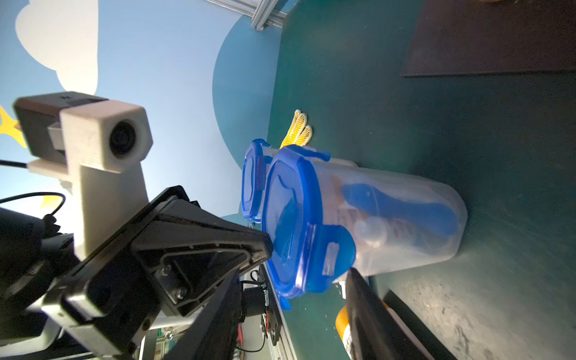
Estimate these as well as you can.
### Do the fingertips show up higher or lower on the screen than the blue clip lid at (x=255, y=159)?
Lower

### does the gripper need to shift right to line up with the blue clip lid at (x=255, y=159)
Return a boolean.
False

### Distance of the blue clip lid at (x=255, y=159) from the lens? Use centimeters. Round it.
22 centimeters

